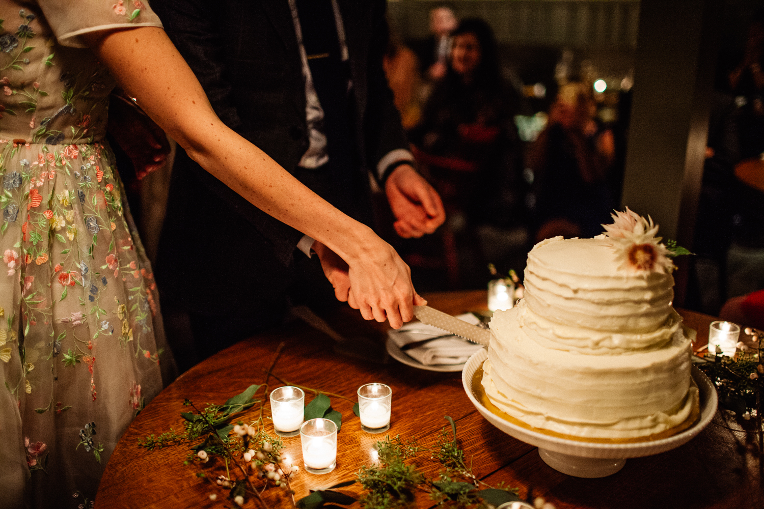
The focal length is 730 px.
Operator: Please tell me the depth of the serrated cake knife as seen from the camera.
Robot: roughly 1.043m
Operator: Can you tell me which is farther away, the folded gray napkin or the white cake stand?
Robot: the folded gray napkin
Operator: Can you tell me which is farther away, the point at <333, 187> or the point at <76, 315>?
Robot: the point at <333, 187>
Operator: The white frosted cake at <595, 339> — depth?
Robot: roughly 0.821m
Operator: How far from the white cake stand at <592, 452> is the white frosted cake at <595, 339>?
Robot: roughly 0.124m
Operator: Is the point at <79, 247> further away from the camera than the point at <673, 79>?
Robot: no
